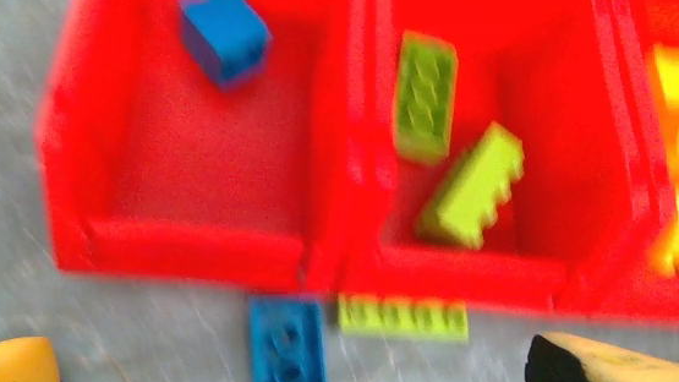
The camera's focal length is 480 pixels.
Prompt: Which image direction, left or right, takes a centred tool away from the blue lego at 226,37?
(A) left
(B) right
Response: B

Prompt: After rotating the image 180 degrees, would the lime green studded plastic brick at 463,208 be shown higher than the blue lego at 226,37?
(A) no
(B) yes
Response: B

Prompt: If this photo were flipped left-to-right, would the blue lego at 226,37 be to the left or right of the lime green studded plastic brick at 463,208?
(A) right
(B) left
Response: A

